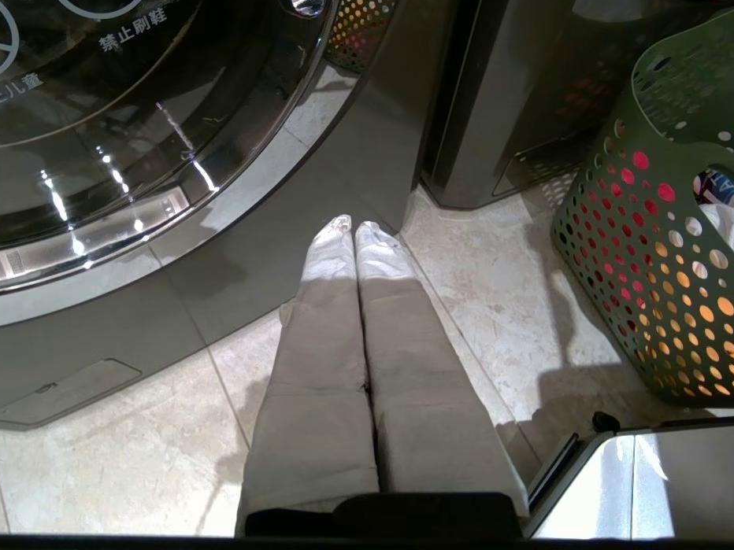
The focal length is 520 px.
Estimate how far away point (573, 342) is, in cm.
71.9
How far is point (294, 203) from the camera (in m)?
0.518
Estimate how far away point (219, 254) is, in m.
0.520
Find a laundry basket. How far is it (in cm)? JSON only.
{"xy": [709, 320], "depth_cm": 50.9}
